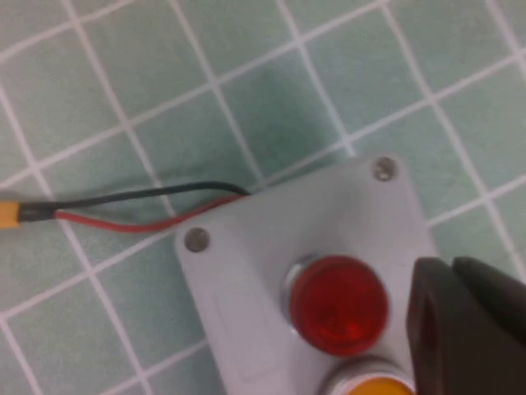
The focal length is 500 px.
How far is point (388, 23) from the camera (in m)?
0.212
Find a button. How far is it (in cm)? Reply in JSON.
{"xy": [337, 303], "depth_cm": 12.7}
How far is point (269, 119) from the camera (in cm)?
20.7
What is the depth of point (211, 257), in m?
0.142
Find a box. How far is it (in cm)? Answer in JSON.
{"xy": [237, 271], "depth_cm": 14.2}
